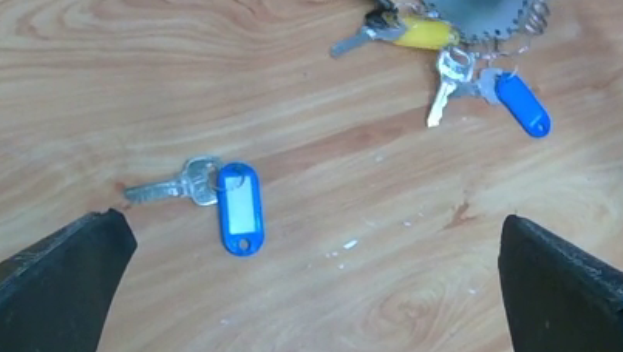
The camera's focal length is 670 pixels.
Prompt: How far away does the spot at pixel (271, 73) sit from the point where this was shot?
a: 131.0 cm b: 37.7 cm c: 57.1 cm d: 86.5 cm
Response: b: 37.7 cm

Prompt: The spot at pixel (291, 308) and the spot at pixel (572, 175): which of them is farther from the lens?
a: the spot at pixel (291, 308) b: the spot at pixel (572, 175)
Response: b: the spot at pixel (572, 175)

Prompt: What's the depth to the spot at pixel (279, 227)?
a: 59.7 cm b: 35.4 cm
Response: b: 35.4 cm

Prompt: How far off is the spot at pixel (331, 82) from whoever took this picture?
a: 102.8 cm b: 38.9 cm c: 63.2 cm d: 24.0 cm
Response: b: 38.9 cm

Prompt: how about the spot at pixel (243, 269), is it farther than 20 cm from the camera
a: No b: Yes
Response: b: Yes

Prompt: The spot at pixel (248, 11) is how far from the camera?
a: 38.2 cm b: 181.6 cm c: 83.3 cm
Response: a: 38.2 cm

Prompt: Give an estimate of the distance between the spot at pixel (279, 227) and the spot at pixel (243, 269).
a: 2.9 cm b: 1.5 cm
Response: a: 2.9 cm

